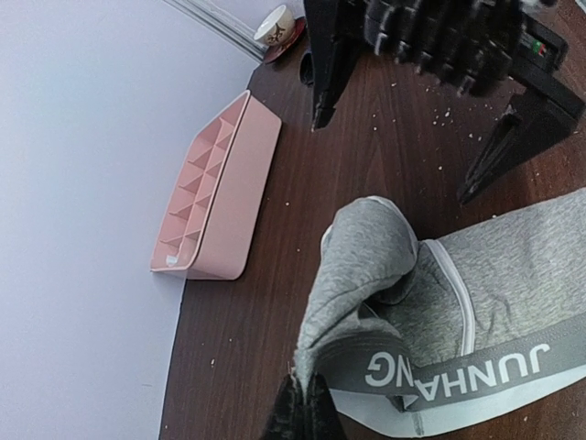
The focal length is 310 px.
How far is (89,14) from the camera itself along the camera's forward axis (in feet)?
1.599

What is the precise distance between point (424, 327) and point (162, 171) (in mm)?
574

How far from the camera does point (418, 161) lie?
0.272 meters

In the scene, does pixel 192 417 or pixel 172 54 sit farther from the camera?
pixel 172 54

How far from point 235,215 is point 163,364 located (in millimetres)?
349

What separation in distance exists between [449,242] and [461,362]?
0.088 metres

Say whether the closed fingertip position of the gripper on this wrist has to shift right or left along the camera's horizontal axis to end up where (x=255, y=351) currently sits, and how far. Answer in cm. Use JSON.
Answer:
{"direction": "left", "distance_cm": 5.5}

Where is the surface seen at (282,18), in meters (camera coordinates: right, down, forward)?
(-0.044, -0.495, 0.608)

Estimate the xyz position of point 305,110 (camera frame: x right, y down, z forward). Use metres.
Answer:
(0.006, -0.192, 0.471)

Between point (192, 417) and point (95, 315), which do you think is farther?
point (95, 315)

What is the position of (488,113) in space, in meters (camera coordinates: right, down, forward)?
(0.167, -0.104, 0.227)

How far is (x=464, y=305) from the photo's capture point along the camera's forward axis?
18.4cm

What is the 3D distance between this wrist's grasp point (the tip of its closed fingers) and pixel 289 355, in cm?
22.5

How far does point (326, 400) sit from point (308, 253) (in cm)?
26.7

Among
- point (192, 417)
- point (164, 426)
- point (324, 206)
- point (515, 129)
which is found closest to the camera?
point (515, 129)

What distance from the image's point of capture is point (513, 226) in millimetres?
179

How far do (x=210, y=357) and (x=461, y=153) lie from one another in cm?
41.6

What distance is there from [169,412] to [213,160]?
465mm

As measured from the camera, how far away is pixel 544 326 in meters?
0.140

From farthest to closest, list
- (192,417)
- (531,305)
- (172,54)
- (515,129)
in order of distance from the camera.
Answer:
(172,54) > (192,417) > (531,305) > (515,129)

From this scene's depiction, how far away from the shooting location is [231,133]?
54.7cm

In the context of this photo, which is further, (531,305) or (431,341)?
(431,341)

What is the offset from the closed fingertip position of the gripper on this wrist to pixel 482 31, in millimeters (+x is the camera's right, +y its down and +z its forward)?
(36, -94, -46)

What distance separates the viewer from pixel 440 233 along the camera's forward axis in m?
0.230

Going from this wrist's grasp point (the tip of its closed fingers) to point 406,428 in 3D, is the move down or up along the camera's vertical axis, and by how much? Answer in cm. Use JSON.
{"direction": "down", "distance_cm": 8.4}

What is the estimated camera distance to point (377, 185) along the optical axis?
30.1 cm

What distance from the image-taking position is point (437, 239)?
0.222 metres
